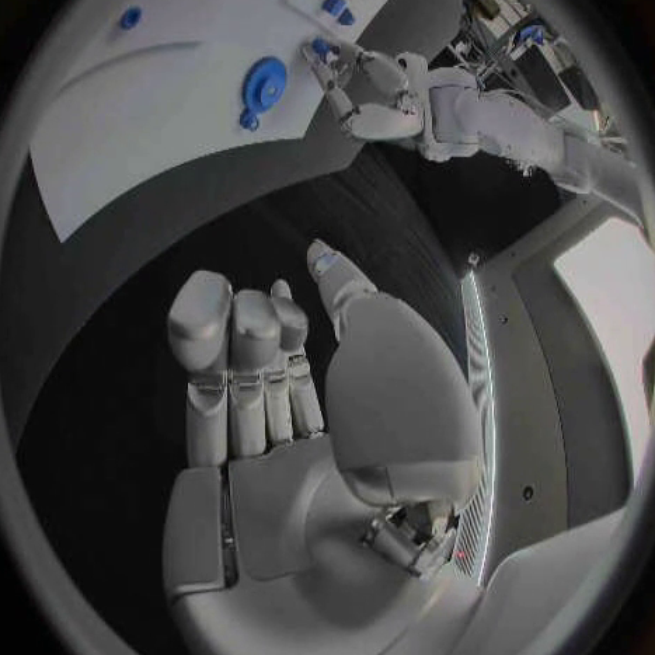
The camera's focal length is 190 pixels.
**Estimate the camera's range to the point at [190, 206].
[A] 36.7 cm
[B] 20.5 cm
[C] 6.4 cm
[D] 11.4 cm**
B

**camera distance: the point at [190, 156] less than the point at [342, 143]?
[A] No
[B] Yes**
B

**Is the gap between the camera and the point at [310, 170] smaller than 96 cm?
[A] Yes
[B] No**
A

**Is the point at [212, 212] less than 40 cm away from where the picture was taken?
[A] No
[B] Yes**
B

**Depth reading at the point at [420, 285]?
[A] 143.4 cm
[B] 98.9 cm
[C] 68.2 cm
[D] 47.1 cm**
A

**Along the viewing direction, how far away is the point at [248, 159]?
[A] 16.1 cm
[B] 24.1 cm
[C] 36.2 cm**
B

